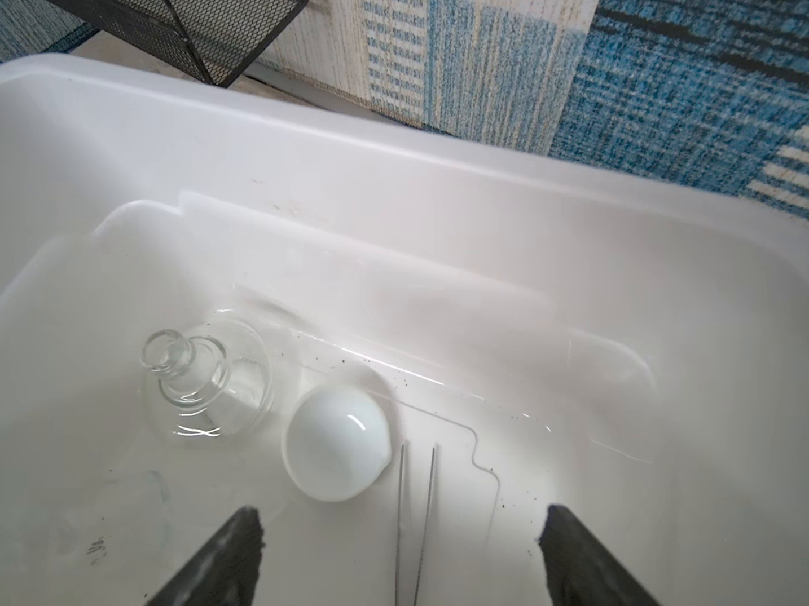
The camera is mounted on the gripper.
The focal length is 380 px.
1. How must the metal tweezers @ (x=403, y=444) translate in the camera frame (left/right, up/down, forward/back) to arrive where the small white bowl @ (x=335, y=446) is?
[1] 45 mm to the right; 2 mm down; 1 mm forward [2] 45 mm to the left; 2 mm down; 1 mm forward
[2] 45 mm to the left; 2 mm down; 1 mm forward
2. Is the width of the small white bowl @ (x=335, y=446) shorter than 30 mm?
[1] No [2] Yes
[1] No
